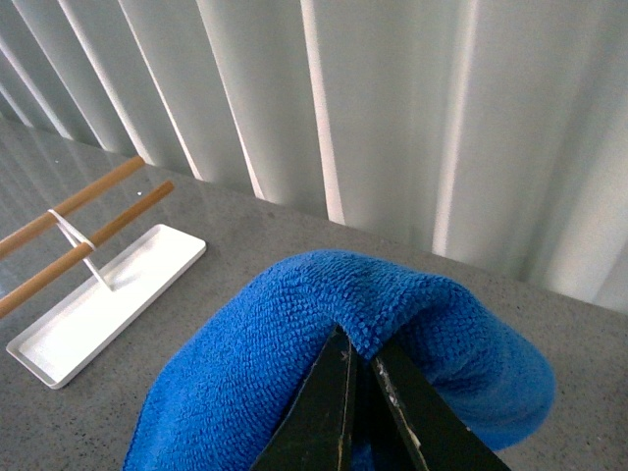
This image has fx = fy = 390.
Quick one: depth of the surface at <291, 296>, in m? Maybe 0.097 m.
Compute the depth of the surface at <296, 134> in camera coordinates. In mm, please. The camera is 540 mm from the surface at <296, 134>.
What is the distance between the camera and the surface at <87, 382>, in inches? Approximately 16.5 in.
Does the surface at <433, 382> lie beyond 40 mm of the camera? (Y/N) Y
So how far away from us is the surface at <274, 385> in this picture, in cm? Approximately 9.3 cm.
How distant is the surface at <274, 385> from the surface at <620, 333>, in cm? About 42.9 cm apart.
